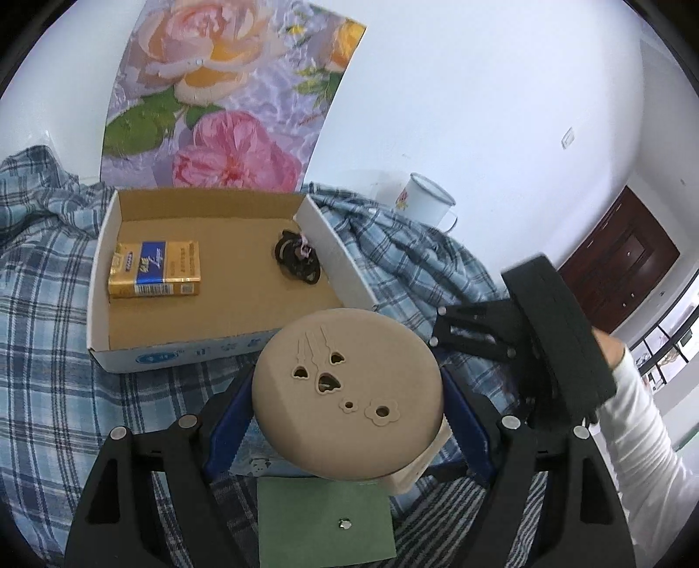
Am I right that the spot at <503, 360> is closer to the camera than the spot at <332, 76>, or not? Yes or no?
yes
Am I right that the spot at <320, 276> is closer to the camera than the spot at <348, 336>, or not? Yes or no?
no
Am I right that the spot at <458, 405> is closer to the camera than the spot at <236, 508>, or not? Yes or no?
yes
